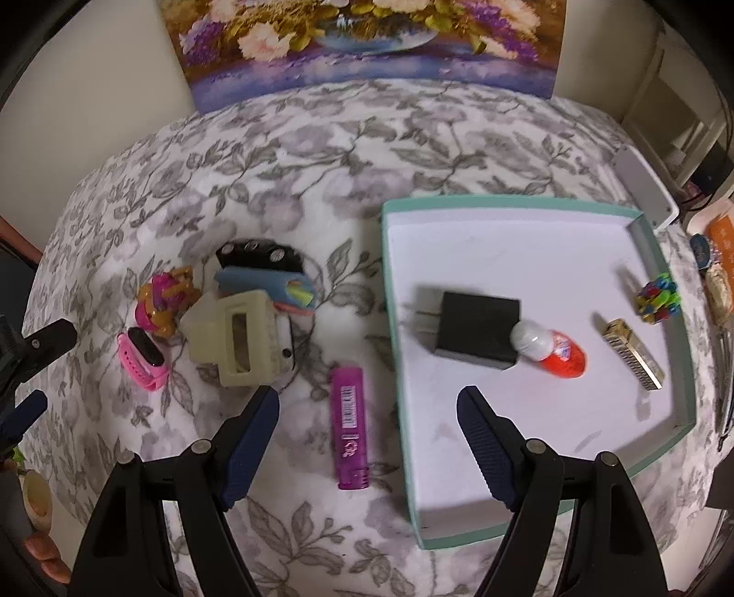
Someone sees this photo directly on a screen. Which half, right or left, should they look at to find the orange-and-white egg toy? Right
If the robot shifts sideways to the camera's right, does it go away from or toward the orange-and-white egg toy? Toward
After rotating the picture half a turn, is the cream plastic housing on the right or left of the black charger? Right
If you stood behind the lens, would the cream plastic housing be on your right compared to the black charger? No
